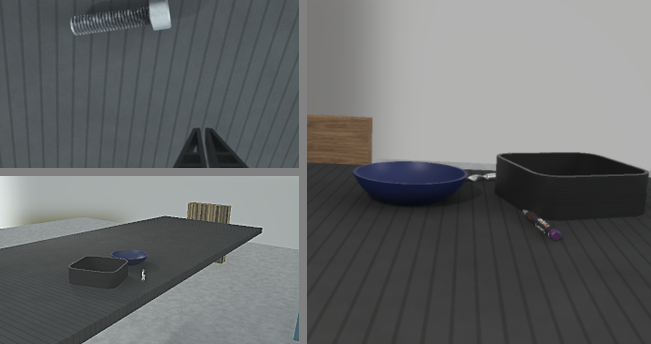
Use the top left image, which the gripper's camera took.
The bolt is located 5 inches from the end effector's fingertips.
